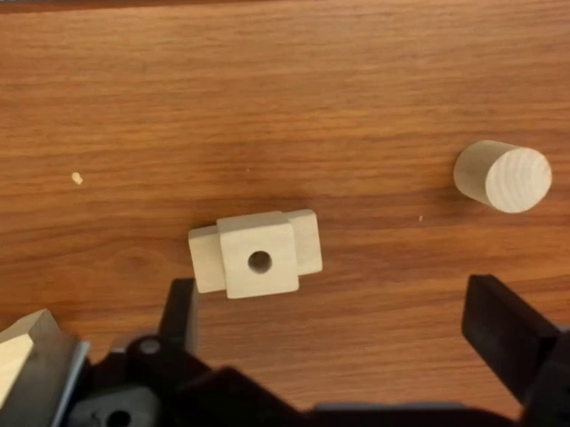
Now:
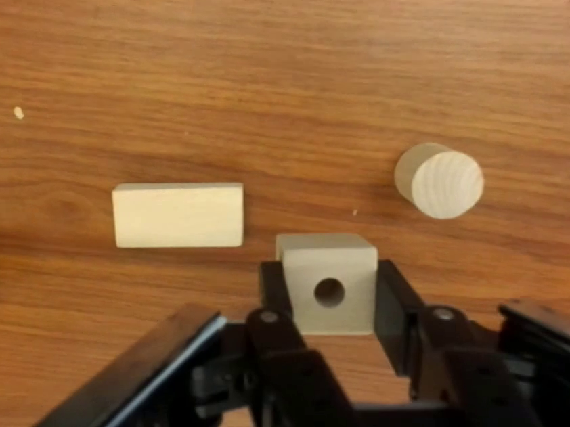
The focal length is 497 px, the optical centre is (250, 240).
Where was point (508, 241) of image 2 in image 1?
[566, 220]
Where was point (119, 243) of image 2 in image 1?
[200, 289]
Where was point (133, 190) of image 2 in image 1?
[208, 235]
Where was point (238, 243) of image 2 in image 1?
[319, 268]
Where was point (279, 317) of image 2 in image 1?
on the gripper
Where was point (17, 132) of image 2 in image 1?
[78, 198]
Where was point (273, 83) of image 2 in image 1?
[327, 108]
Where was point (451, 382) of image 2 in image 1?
on the gripper
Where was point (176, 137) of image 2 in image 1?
[238, 175]
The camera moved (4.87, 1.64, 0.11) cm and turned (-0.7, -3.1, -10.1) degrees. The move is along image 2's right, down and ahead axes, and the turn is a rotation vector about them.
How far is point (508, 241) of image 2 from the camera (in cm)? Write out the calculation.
Match in image 1: (566, 220)
Lens distortion: small
Corrected for the turn = (566, 220) rotated by (0.7, 3.1, 10.1) degrees = (604, 273)
Disparity in x = 604 - 508 = 96 px
Pixels from centre = 604 - 250 = 354 px
Depth = (focal length × move right - pixels from centre × move ahead) / disparity = (497 × 4.87 - 354 × 0.11) / 96 = (2420.39 - 38.94) / 96 = 2381.45 / 96 = 24.8 cm
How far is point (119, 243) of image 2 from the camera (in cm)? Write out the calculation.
Match in image 1: (200, 289)
Lens distortion: small
Corrected for the turn = (200, 289) rotated by (0.7, 3.1, 10.1) degrees = (220, 276)
Disparity in x = 220 - 119 = 101 px
Pixels from centre = 220 - 250 = -30 px
Depth = (focal length × move right - pixels from centre × move ahead) / disparity = (497 × 4.87 - (-30) × 0.11) / 101 = (2420.39 - (-3.3)) / 101 = 2423.69 / 101 = 24.0 cm
